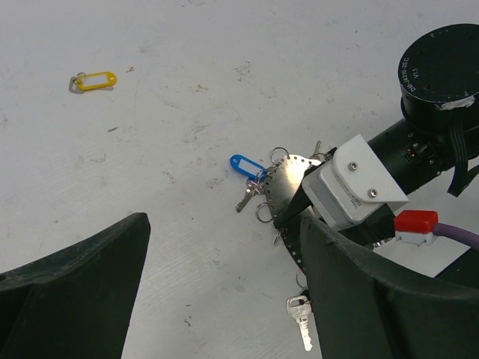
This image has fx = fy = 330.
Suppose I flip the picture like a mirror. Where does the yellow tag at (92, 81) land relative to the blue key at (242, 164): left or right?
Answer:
Right.
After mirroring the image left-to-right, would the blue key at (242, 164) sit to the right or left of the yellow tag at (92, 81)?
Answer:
Left.
